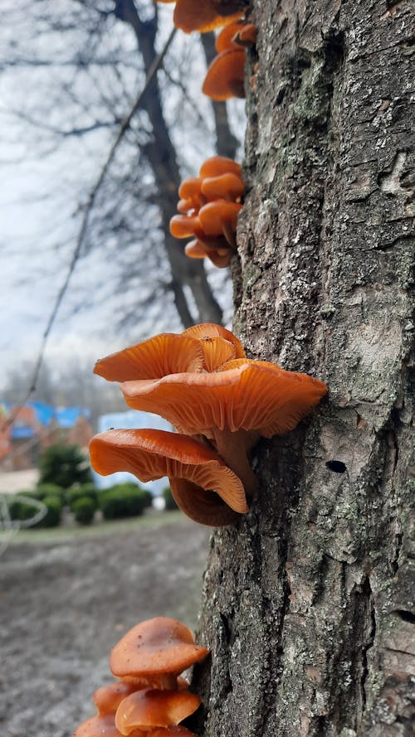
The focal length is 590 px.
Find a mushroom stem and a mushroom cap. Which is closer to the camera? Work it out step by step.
Mushroom stem: at (237, 453), depth: about 18.8 cm
Mushroom cap: at (229, 399), depth: about 16.7 cm
Depths: 16.7 < 18.8
Closer to the camera: mushroom cap
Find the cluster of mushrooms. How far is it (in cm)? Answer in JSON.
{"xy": [201, 416], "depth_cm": 18.0}
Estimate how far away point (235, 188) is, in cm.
23.7
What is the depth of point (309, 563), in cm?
17.3
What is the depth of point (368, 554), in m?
0.16
